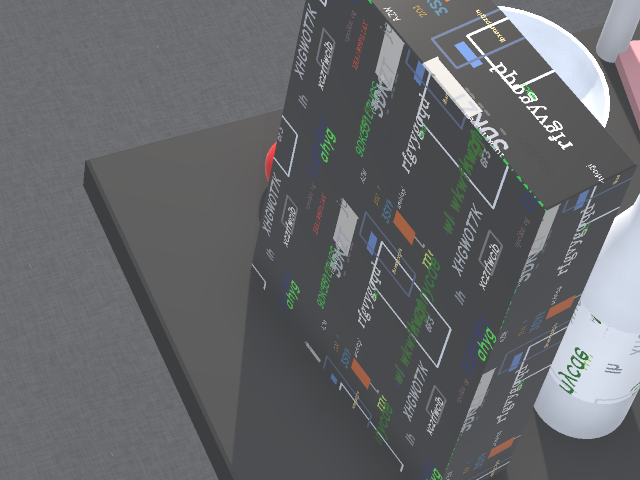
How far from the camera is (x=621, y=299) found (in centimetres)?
113.6

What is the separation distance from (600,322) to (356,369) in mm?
146

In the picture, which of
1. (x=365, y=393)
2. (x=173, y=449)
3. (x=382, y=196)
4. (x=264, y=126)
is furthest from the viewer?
(x=173, y=449)

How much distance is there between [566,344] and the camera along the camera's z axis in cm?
119.5

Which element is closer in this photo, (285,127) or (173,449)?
(285,127)

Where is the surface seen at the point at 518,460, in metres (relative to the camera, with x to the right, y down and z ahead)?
(0.115, 0.128, 1.234)

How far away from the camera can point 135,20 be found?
7.467 feet

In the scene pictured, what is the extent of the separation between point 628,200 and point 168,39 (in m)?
0.996

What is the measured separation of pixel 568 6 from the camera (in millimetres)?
2378

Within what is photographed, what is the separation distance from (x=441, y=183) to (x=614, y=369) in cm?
20.3

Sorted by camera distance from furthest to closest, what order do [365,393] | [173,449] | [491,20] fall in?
1. [173,449]
2. [365,393]
3. [491,20]

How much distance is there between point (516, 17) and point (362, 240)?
28.6 centimetres

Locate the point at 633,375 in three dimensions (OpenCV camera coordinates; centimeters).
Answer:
(17.6, 7.6, 119.7)

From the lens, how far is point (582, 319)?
116.9 centimetres

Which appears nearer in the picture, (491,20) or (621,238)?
(491,20)

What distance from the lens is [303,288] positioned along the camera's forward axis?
122.9 centimetres

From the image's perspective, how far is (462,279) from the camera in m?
1.065

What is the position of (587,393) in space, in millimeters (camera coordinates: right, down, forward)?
(152, 87, 1210)

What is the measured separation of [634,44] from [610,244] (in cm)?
32.5

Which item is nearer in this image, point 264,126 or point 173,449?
point 264,126

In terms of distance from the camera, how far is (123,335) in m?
2.044

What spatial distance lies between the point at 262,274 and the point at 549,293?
10.30 inches

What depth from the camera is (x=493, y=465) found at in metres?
1.211
